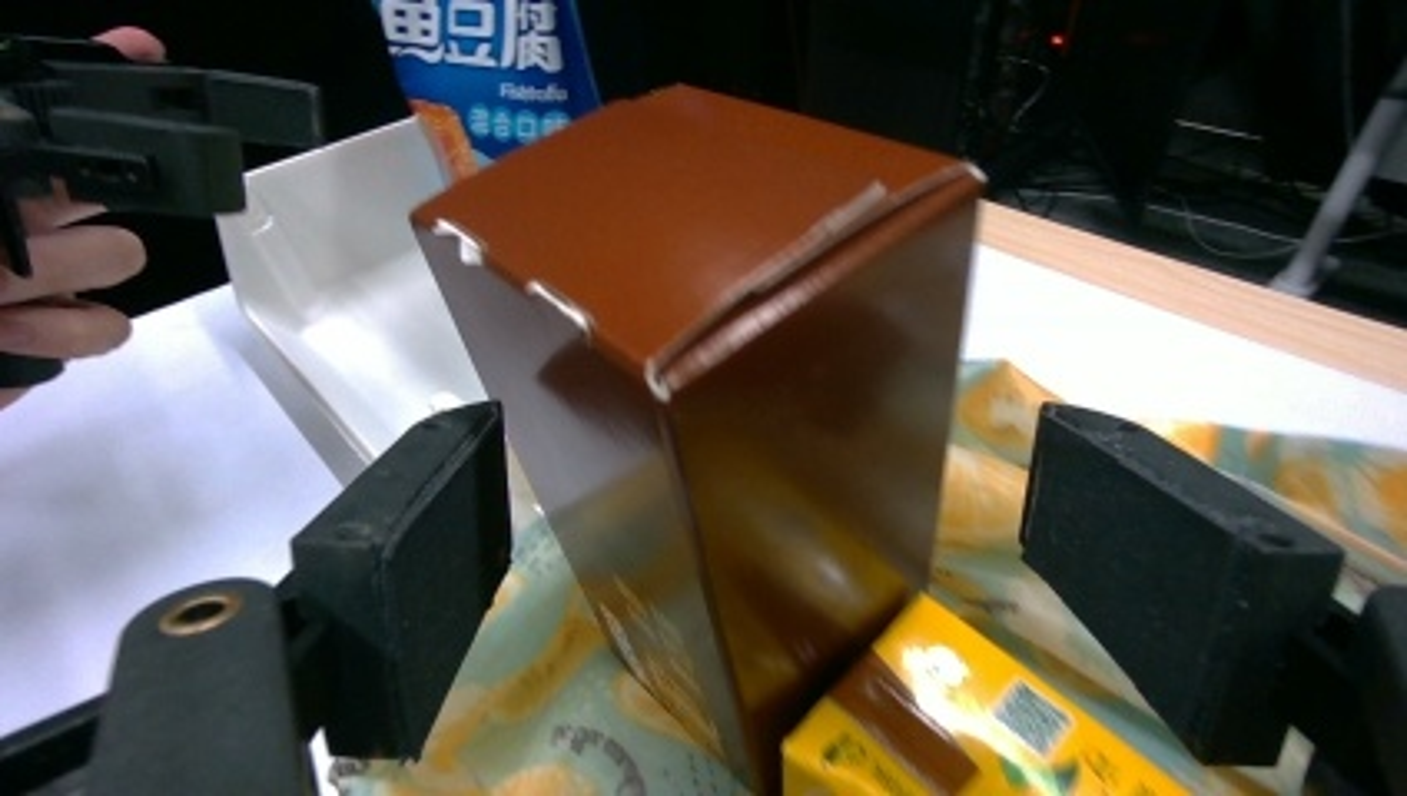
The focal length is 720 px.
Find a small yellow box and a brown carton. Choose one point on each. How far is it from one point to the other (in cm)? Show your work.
Small yellow box: pixel (940, 721), depth ~ 11.4 cm
Brown carton: pixel (701, 257), depth ~ 7.5 cm
Gap in the image plane ~ 7.6 cm
Depth gap = 11.4 - 7.5 = 3.9 cm
Distance = sqrt(gap in the image plane**2 + depth gap**2) = sqrt(7.6**2 + 3.9**2) = 8.5 cm
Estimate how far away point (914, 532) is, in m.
0.12
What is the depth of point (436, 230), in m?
0.09
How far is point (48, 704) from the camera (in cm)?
24.6
